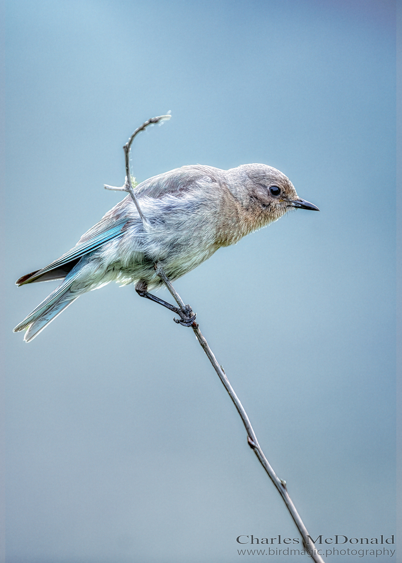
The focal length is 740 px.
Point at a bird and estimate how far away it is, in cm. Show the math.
Location: (164, 231)
Opposite edges: (13, 330), (283, 175)
Size in the image = sqrt((283 - 13)^2 + (330 - 175)^2) = 311 px
Physical size: about 15.5 cm
Depth = focal length * physical size / size in the image = 740 * 15.5 / 311 = 36.9 cm
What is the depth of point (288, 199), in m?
0.40
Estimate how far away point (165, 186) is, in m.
0.38
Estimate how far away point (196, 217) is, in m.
0.36
